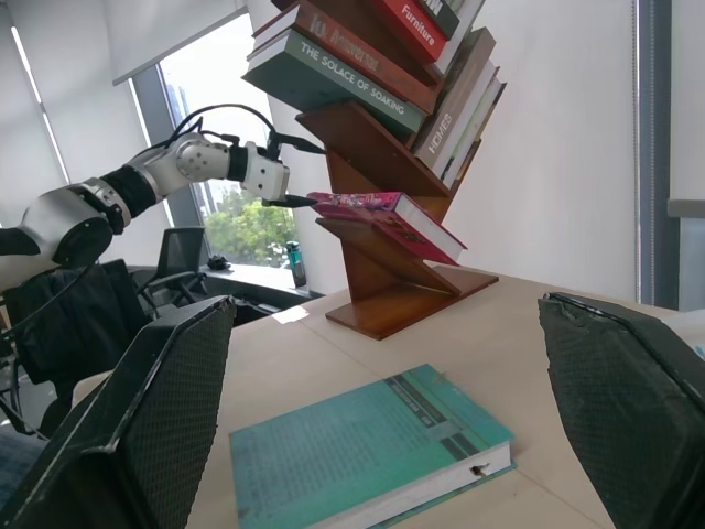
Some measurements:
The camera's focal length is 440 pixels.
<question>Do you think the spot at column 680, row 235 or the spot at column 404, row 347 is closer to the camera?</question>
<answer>the spot at column 404, row 347</answer>
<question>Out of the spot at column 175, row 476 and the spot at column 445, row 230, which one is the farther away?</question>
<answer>the spot at column 445, row 230</answer>
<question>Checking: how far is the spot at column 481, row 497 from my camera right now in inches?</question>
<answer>13.9 inches</answer>
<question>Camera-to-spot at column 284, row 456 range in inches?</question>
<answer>16.1 inches</answer>
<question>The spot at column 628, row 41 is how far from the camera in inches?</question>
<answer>30.2 inches</answer>
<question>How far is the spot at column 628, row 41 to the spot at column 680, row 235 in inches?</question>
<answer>14.2 inches</answer>
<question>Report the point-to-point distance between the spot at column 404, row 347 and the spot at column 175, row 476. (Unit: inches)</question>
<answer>22.6 inches</answer>
